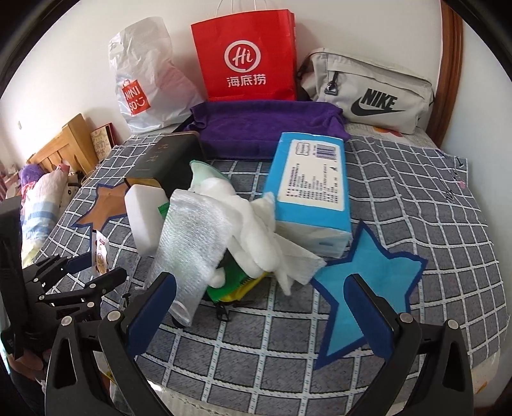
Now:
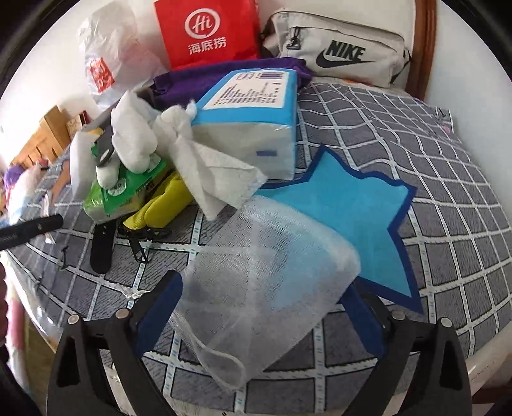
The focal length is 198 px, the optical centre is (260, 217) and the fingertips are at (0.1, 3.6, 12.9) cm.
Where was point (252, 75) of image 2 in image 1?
[308, 148]
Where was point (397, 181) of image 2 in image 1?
[415, 256]
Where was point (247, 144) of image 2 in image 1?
[313, 238]
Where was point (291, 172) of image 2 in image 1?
[340, 254]
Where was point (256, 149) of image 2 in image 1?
[319, 241]
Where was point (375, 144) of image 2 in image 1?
[402, 222]
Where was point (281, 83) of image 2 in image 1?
[337, 168]
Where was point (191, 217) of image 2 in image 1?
[266, 289]
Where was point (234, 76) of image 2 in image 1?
[292, 146]
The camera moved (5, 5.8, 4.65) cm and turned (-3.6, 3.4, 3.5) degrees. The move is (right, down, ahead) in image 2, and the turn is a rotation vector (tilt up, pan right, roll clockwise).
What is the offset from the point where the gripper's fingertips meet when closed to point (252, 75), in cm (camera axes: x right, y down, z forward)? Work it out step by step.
Match in image 1: (308, 148)
Lens distortion: too large to triangulate
Depth by eye ≈ 18.1 cm
Right of the camera ≈ -0.9 cm
Down from the camera ≈ -16.2 cm
From the fingertips = (right, down, depth) - fingertips = (-0.9, -16.2, 18.1) - (0.1, 3.6, 12.9) = (-1.0, -19.8, 5.2) cm
If I closed now, would that point be between the fingertips? no
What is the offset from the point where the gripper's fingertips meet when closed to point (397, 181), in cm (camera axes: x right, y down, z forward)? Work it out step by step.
Match in image 1: (415, 256)
Lens distortion: too large to triangulate
Depth by eye ≈ 14.0 cm
Right of the camera ≈ 12.0 cm
Down from the camera ≈ -3.2 cm
From the fingertips = (right, down, depth) - fingertips = (12.0, -3.2, 14.0) - (0.1, 3.6, 12.9) = (11.9, -6.8, 1.1) cm
If I closed now, would that point be between the fingertips? no
